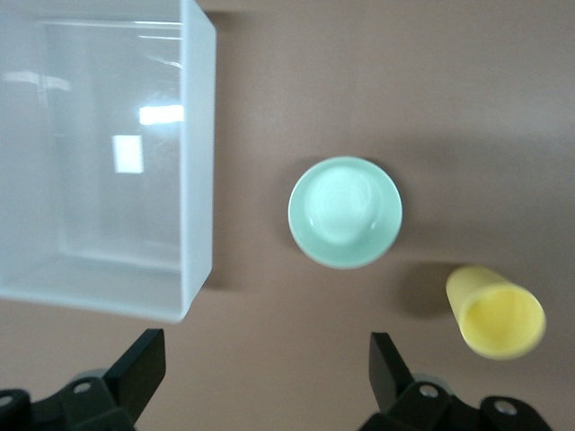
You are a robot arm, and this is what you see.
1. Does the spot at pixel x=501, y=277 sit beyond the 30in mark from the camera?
No.
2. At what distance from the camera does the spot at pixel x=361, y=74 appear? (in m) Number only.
0.374
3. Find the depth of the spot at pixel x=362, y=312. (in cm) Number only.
44.0
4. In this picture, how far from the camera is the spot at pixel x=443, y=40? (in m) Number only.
0.356
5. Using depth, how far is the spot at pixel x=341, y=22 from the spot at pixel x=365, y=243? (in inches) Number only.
9.5
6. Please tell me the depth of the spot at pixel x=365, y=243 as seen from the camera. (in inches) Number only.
16.1
